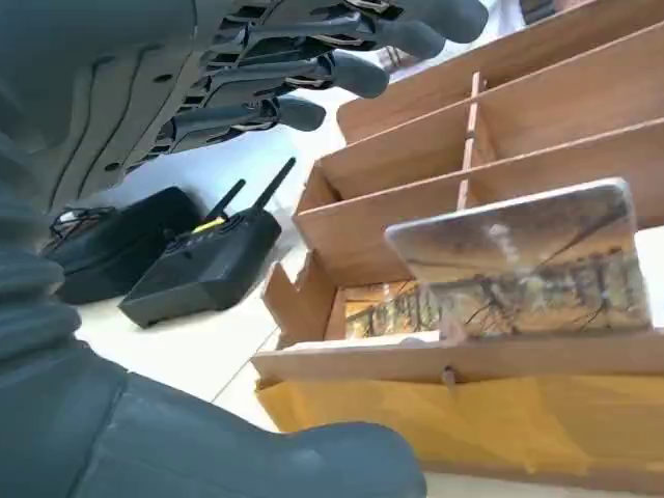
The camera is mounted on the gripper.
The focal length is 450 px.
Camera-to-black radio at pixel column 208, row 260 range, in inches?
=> About 19.2 inches.
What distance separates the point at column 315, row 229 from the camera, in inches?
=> About 9.6 inches.
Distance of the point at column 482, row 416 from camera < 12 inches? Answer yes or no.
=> Yes.
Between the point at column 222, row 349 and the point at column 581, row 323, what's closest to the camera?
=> The point at column 581, row 323.
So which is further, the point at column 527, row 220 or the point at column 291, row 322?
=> The point at column 291, row 322.
